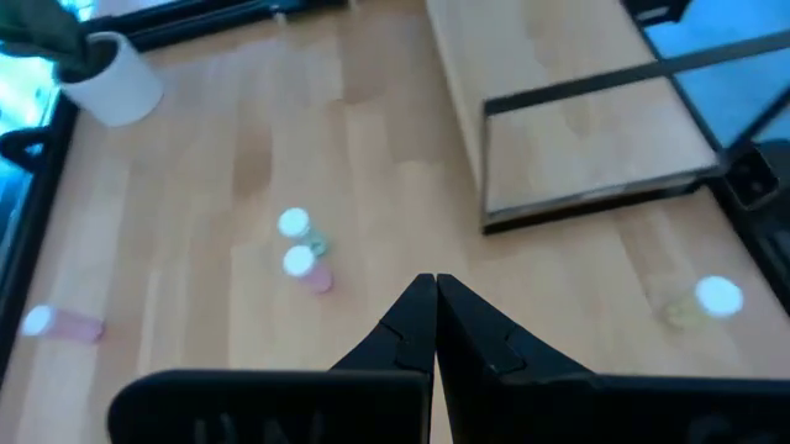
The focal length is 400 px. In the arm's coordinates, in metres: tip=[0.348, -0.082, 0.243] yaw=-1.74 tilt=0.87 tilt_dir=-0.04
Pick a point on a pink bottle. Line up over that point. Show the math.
Pink bottle: at (304, 267)
Spot straight below the gripper: (459, 399)
Offset right in the picture ~ -0.119 m
Offset up in the picture ~ 0.097 m
Picture right, in the arm's axes = (cos(yaw), sin(yaw)) = (cos(-1.74), sin(-1.74)) = (-0.168, -0.986)
Picture up, in the arm's axes = (-sin(yaw), cos(yaw)) = (0.986, -0.168)
Move = offset right * picture right + offset up * picture up = -0.119 * (-0.168, -0.986) + 0.097 * (0.986, -0.168) = (0.116, 0.101) m
Target = tip + move = (0.348, -0.082) + (0.116, 0.101) = (0.464, 0.019) m
Length of the move = sqrt(0.116**2 + 0.101**2) = 0.154 m
Lined up already (within 0.02 m)? 0.154 >= 0.02, so no
